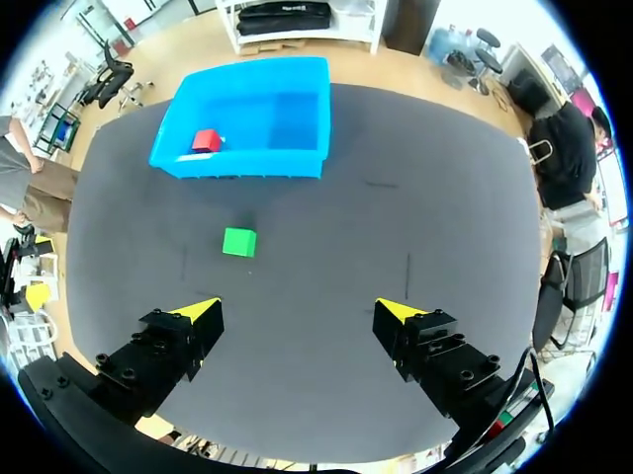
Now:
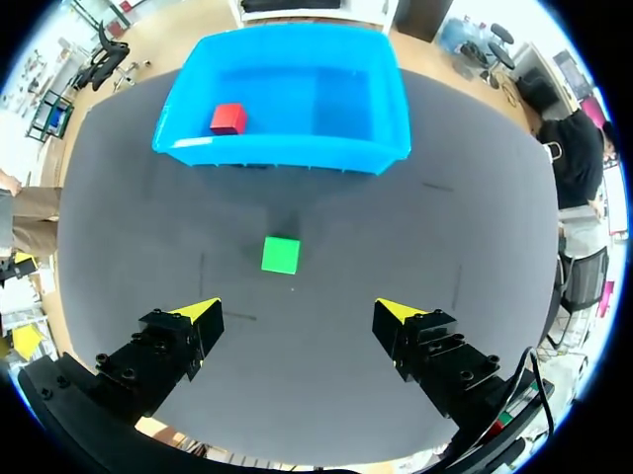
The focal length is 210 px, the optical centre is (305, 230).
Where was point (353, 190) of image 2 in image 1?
[299, 191]
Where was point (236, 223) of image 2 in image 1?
[210, 221]
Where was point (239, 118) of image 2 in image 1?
[213, 141]
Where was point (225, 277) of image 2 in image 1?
[199, 264]
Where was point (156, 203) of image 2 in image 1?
[152, 207]
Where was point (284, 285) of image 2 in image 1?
[243, 270]
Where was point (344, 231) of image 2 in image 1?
[291, 225]
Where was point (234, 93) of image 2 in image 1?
[213, 119]
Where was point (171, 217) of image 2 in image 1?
[162, 218]
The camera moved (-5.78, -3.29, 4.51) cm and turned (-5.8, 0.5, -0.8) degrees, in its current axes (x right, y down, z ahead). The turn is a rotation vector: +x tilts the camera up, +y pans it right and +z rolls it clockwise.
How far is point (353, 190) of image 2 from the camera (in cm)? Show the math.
Same point in image 1: (299, 191)
Lens distortion: small
With the camera's turn undone = (299, 191) rotated by (5.8, -0.5, 0.8) degrees = (298, 168)
Parallax in x = 298 − 353 = -55 px
Pixels from centre = 298 − 305 = -7 px
Depth = (focal length × move right − pixels from centre × move ahead) ÷ parallax = (210 × (-5.78) − (-7) × 4.51) ÷ (-55) = (-1213.8 − (-31.57)) ÷ (-55) = -1182.23 ÷ (-55) = 21.5 cm
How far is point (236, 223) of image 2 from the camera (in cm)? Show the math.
Same point in image 1: (210, 221)
Lens distortion: too large to triangulate
Estimated depth ≈ 21.2 cm
